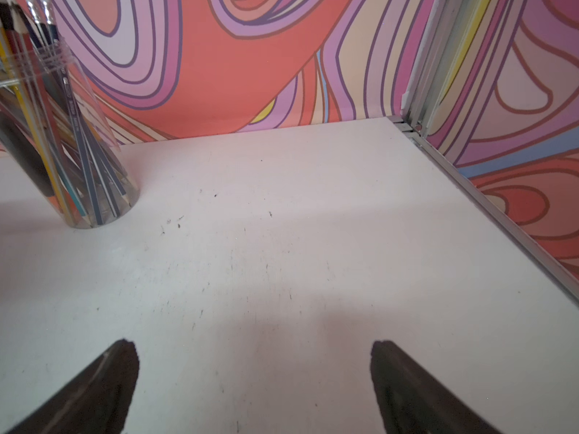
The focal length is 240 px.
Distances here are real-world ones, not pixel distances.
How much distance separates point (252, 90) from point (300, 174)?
172mm

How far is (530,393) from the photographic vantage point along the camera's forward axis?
0.543 feet

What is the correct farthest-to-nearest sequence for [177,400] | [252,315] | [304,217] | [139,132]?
[139,132], [304,217], [252,315], [177,400]

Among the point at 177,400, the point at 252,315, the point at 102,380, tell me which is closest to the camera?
the point at 102,380

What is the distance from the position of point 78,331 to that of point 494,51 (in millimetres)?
518

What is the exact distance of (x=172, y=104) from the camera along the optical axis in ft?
1.23

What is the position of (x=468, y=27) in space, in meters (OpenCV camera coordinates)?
(0.239, -0.239, 0.364)

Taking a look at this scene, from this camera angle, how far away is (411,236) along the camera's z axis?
0.815 ft

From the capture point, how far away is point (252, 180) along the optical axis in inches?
11.88

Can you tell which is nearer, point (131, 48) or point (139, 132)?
point (131, 48)

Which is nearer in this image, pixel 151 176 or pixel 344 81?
pixel 151 176

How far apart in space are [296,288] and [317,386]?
0.215 feet

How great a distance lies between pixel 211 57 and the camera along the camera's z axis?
1.138 ft

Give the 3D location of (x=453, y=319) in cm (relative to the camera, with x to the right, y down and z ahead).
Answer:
(11.8, 6.9, 19.5)

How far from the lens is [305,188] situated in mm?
294

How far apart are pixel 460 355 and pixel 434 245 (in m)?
0.09

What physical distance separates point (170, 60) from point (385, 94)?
0.34 metres

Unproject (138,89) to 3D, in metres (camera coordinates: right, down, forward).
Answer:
(-0.237, -0.187, 0.352)

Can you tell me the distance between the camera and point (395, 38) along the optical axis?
382 mm

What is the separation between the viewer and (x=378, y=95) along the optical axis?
425mm

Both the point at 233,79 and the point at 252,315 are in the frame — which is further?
the point at 233,79

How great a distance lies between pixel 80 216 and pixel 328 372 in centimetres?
27.3

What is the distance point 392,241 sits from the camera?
24.3 centimetres
